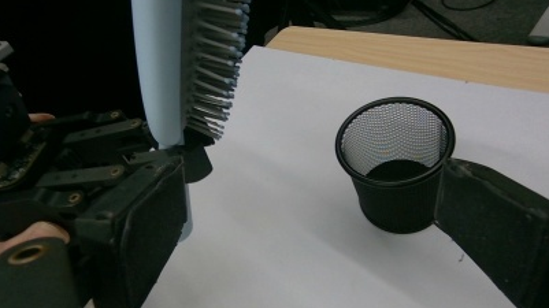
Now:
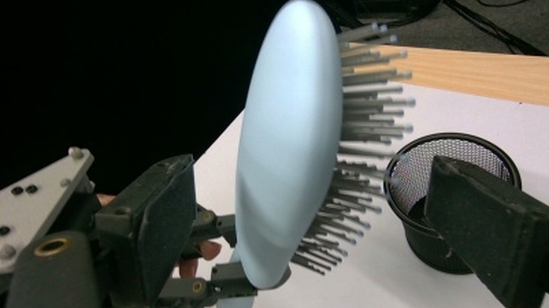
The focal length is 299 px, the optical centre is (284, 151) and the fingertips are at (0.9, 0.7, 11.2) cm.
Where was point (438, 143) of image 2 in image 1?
[391, 106]
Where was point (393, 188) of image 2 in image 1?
[345, 149]
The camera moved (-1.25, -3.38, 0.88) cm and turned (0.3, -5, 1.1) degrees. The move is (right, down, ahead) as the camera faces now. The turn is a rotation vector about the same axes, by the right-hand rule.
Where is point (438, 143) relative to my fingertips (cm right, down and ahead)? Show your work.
In image 1: (391, 106)
Lens distortion: small
With the camera's turn undone = (391, 106) rotated by (-0.3, 5, -1.1) degrees = (420, 104)
Parallax in y = 104 - 143 = -39 px
Pixels from centre = 104 - 151 = -47 px
Depth = (focal length * move down - pixels from centre * move ahead) / parallax = (299 * (-3.38) - (-47) * 0.88) / (-39) = (-1010.62 - (-41.36)) / (-39) = -969.26 / (-39) = 24.9 cm
Right of the camera = (x - centre x) * depth / focal length = (438 - 284) * 24.9 / 299 = 12.8 cm
Down from the camera = (y - centre y) * depth / focal length = (143 - 151) * 24.9 / 299 = -0.7 cm
From the fingertips = (right, down, depth) - fingertips = (12.8, -0.7, 24.9) - (0.9, 0.7, 11.2) = (11.9, -1.4, 13.7) cm
Is that point where the fingertips would close? no
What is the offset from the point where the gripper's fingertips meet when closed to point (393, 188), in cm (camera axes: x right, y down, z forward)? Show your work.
In image 1: (345, 149)
Lens distortion: small
With the camera's turn undone = (345, 149) rotated by (-0.3, 5, -1.1) degrees = (373, 149)
Parallax in y = 149 - 188 = -39 px
Pixels from centre = 149 - 151 = -2 px
Depth = (focal length * move down - pixels from centre * move ahead) / parallax = (299 * (-3.38) - (-2) * 0.88) / (-39) = (-1010.62 - (-1.76)) / (-39) = -1008.86 / (-39) = 25.9 cm
Right of the camera = (x - centre x) * depth / focal length = (393 - 284) * 25.9 / 299 = 9.4 cm
Down from the camera = (y - centre y) * depth / focal length = (188 - 151) * 25.9 / 299 = 3.2 cm
From the fingertips = (right, down, depth) - fingertips = (9.4, 3.2, 25.9) - (0.9, 0.7, 11.2) = (8.5, 2.5, 14.7) cm
Is that point where the fingertips would close? no
